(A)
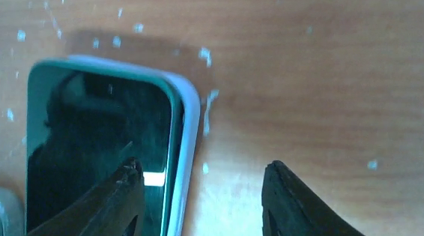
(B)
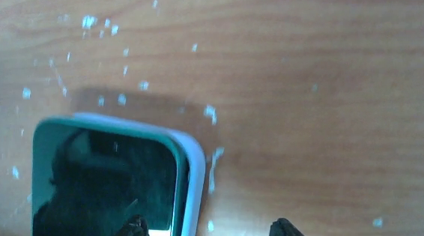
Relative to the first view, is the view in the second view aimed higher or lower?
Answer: Higher
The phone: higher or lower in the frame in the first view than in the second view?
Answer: Higher
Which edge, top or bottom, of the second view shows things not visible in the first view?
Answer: Top
